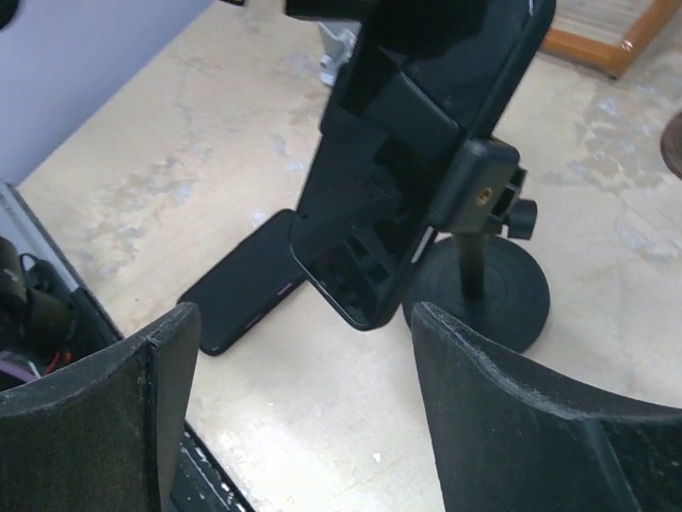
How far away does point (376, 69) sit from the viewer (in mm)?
197

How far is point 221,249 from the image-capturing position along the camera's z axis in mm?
469

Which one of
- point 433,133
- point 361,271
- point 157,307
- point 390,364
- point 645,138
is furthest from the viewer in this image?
point 157,307

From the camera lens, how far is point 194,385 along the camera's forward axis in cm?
41.1

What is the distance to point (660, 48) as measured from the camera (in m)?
0.443

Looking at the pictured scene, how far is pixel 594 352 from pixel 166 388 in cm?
33.0

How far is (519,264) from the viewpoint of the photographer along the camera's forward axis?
37.8cm

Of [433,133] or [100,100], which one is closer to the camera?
[433,133]

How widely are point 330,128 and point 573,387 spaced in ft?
0.538

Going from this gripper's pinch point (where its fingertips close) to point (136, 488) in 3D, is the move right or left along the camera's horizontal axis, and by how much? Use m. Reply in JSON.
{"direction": "left", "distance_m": 0.030}

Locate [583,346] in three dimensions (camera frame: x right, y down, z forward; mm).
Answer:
(178, 67, 351)

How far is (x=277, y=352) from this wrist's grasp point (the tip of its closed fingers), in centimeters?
27.0

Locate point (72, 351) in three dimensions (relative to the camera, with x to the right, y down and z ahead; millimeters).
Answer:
(-270, 96, 446)

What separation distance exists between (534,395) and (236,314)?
368 mm

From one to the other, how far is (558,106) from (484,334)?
0.236m

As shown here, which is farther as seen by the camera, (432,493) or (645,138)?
(645,138)

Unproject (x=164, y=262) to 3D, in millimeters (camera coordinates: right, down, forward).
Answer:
(-188, 7, 480)

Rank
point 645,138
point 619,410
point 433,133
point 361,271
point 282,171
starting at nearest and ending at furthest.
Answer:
point 619,410 < point 433,133 < point 361,271 < point 645,138 < point 282,171

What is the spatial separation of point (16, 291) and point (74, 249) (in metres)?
0.164

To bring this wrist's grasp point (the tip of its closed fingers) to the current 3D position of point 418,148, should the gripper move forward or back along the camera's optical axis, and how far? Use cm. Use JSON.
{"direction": "forward", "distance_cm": 3.6}

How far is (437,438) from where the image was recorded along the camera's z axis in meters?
0.123

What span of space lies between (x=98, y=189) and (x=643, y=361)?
57.9 cm

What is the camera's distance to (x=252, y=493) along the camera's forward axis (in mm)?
360

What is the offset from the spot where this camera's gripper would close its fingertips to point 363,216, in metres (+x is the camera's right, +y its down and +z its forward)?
(0.021, -0.035, 0.056)

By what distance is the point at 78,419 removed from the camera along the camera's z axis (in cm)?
6.8

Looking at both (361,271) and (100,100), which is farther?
(100,100)

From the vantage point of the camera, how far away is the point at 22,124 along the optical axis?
590mm
